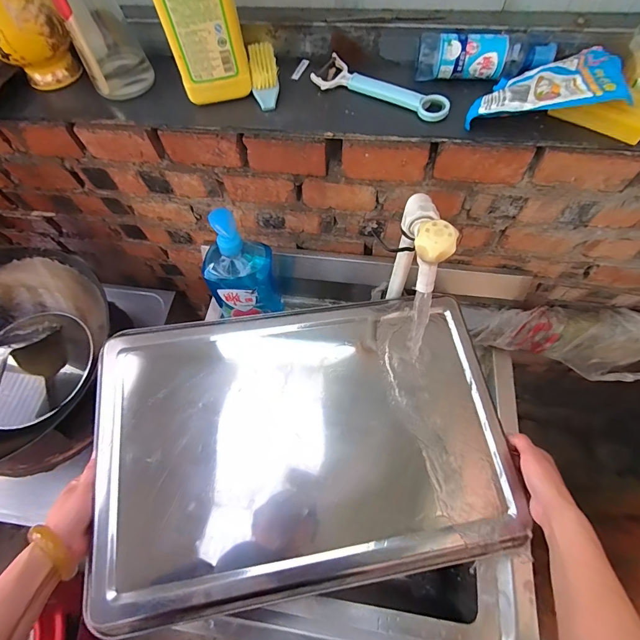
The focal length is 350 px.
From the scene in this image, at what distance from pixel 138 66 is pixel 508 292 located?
0.70 metres

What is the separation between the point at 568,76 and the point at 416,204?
0.23 m

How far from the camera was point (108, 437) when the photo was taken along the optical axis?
1.544 feet

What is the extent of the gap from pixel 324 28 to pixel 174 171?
0.30m

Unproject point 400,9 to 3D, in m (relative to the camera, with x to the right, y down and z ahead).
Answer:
(0.110, -0.425, 0.483)

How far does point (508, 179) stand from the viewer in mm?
470

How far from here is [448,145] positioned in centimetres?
44.8

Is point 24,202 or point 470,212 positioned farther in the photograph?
point 24,202

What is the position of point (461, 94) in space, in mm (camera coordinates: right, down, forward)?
(192, -304, 476)

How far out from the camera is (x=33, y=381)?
76.5cm

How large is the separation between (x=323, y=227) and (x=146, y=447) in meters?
0.43

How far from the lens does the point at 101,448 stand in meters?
0.46

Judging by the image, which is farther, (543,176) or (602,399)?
(602,399)

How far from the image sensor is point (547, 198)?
48.4 cm

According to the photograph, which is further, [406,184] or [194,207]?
[194,207]

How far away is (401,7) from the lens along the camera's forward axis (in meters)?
0.48

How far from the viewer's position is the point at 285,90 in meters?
0.50

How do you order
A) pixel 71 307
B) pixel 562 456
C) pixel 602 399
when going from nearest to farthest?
pixel 71 307 → pixel 602 399 → pixel 562 456

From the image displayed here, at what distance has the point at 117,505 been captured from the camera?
1.457 ft

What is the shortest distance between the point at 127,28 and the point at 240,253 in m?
0.34

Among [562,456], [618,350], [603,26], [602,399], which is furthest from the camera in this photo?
[562,456]

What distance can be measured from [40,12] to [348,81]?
0.41 metres

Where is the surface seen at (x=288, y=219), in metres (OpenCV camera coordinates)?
(-0.053, -0.171, 0.596)
